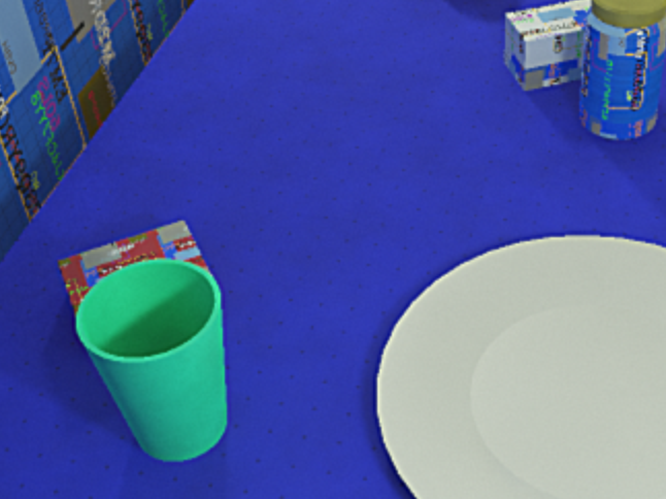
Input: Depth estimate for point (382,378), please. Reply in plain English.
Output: Looks like 658 millimeters.
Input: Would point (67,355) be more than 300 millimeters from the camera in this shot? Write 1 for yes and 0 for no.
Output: 1
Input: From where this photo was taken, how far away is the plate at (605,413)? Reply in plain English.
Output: 635 millimeters from the camera.
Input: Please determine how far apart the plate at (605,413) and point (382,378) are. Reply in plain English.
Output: Around 135 millimeters.
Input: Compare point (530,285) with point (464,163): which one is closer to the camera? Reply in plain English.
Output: point (530,285)
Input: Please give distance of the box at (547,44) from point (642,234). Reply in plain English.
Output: Around 199 millimeters, point to point.
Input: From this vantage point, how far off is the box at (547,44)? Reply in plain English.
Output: Depth: 866 millimeters.
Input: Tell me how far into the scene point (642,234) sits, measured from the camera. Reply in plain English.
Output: Roughly 752 millimeters from the viewpoint.
